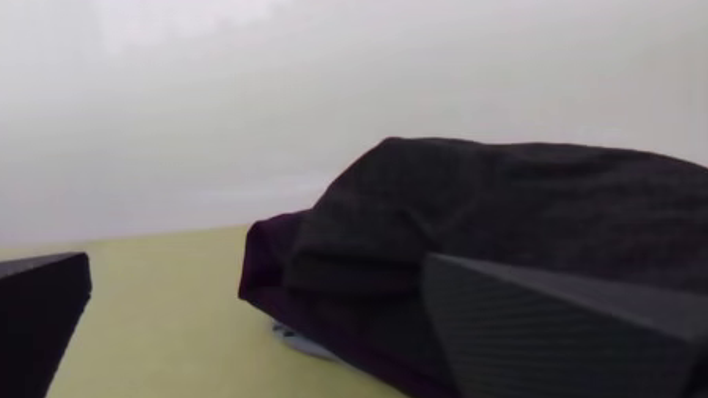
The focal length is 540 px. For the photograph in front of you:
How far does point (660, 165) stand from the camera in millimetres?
272

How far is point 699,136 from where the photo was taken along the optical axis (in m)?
0.668

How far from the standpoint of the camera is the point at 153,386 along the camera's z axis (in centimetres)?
32.3

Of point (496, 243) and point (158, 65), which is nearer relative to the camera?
point (496, 243)

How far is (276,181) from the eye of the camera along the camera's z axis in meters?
0.692

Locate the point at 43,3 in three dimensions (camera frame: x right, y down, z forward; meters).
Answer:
(-0.419, -0.261, 0.613)

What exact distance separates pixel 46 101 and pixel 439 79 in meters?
0.535

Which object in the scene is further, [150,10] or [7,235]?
[7,235]

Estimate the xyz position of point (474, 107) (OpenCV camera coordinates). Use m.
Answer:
(0.152, -0.110, 0.659)

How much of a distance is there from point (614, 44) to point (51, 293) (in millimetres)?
707

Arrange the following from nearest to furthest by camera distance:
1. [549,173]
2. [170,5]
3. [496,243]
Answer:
[496,243] < [549,173] < [170,5]

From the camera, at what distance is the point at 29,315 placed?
3.02 inches

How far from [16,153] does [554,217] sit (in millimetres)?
738

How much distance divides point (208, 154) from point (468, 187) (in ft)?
1.539

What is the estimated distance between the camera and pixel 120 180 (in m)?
0.696

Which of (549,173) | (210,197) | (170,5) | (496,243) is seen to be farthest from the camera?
(210,197)

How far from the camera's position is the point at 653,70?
2.096 ft

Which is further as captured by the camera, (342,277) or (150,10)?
(150,10)

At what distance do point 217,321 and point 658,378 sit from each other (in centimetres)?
37.7

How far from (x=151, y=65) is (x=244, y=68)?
0.124 metres

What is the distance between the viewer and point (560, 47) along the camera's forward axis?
633 mm

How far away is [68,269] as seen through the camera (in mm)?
91

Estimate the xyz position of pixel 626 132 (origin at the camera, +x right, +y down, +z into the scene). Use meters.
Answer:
(0.375, -0.077, 0.668)
